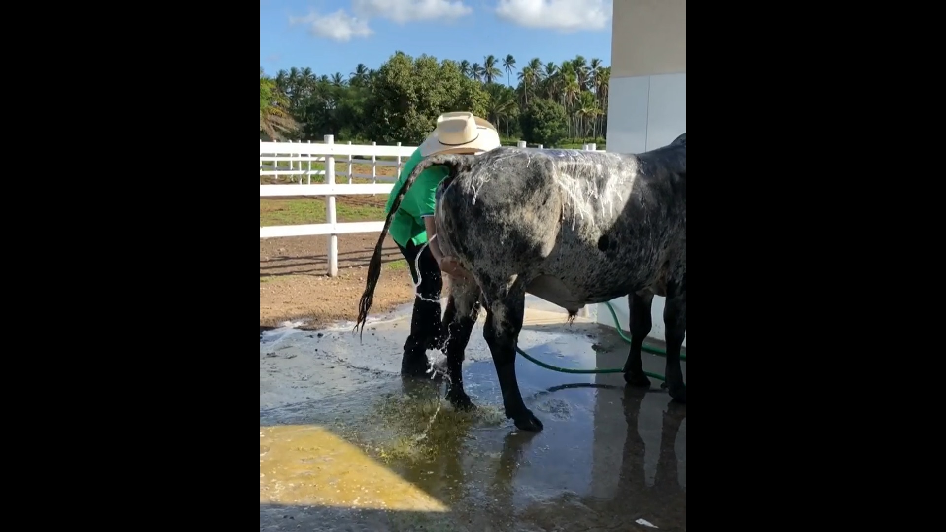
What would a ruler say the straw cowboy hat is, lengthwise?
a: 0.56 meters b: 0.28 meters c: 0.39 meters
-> c
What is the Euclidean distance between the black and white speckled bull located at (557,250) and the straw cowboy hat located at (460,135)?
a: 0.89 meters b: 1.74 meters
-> a
